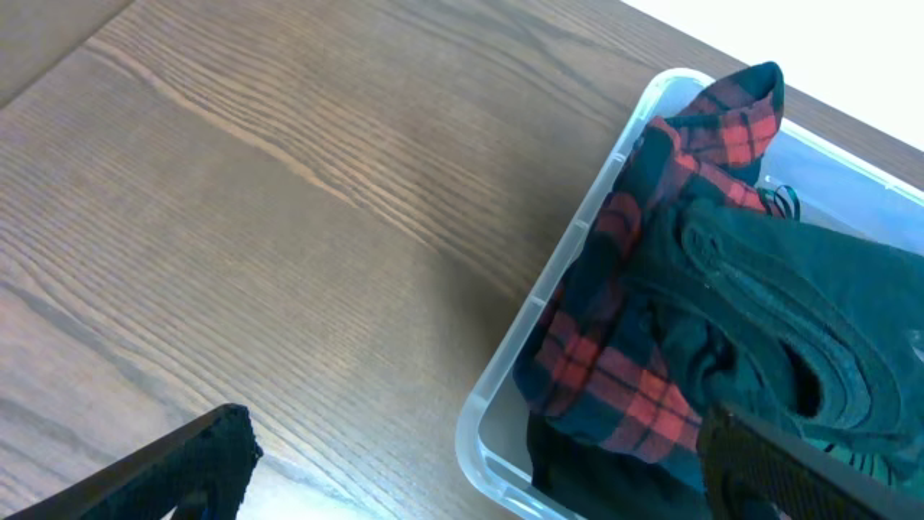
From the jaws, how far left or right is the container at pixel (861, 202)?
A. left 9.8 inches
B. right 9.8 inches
B
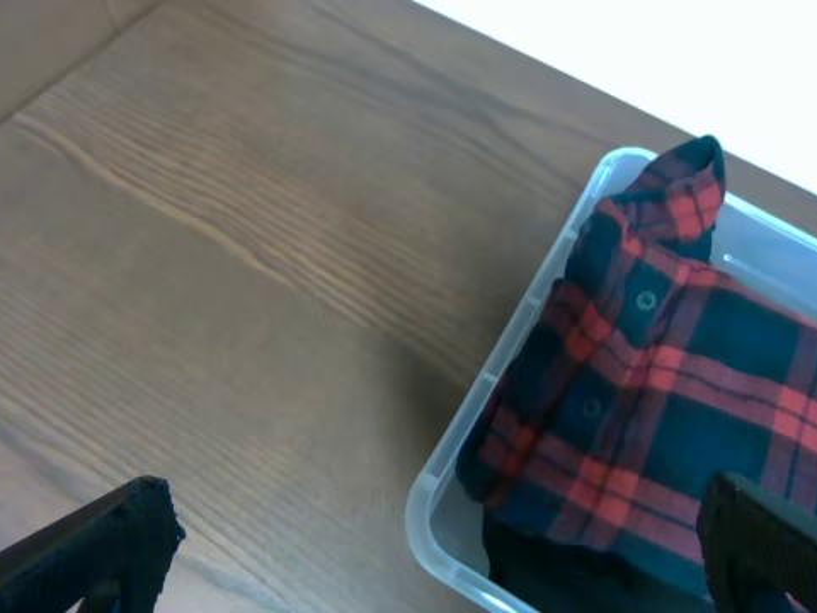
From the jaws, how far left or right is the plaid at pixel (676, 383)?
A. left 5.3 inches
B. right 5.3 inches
B
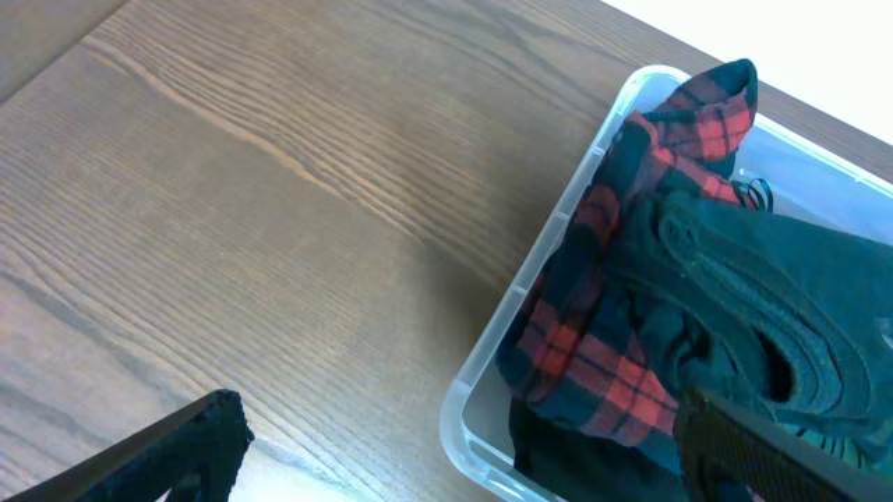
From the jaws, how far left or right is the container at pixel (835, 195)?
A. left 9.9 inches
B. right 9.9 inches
B
